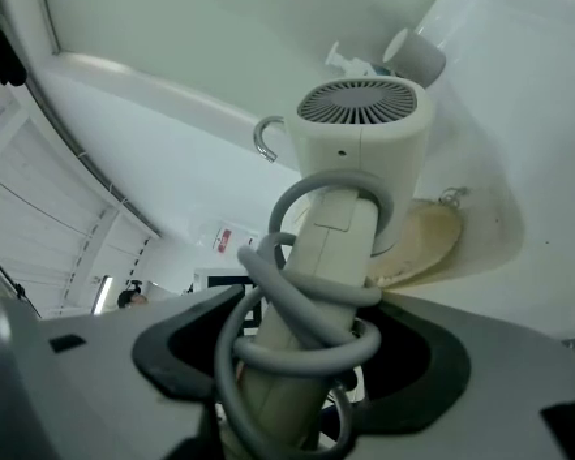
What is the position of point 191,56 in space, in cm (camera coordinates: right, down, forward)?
(-37.2, -61.6, 51.5)

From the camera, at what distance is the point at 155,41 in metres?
0.462

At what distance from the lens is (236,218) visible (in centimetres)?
148.8

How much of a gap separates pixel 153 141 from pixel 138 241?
349.3 cm

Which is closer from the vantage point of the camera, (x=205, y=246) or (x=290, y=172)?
(x=290, y=172)

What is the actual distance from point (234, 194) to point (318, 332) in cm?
111.6

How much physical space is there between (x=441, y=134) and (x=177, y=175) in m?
1.291

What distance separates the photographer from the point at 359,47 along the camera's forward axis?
0.367m

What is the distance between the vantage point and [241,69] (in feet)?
1.742

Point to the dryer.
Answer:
[353,150]

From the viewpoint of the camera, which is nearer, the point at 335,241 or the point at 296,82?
the point at 335,241

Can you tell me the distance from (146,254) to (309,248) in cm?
465.4

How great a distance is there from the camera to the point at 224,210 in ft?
4.584

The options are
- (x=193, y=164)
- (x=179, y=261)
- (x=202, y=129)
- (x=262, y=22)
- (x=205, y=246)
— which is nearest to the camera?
(x=262, y=22)

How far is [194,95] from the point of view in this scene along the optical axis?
0.684 m

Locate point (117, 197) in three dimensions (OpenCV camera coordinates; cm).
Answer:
(-220.8, -33.7, 211.3)

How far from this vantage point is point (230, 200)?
119.8cm

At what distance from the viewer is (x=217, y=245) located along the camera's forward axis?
5.161 ft
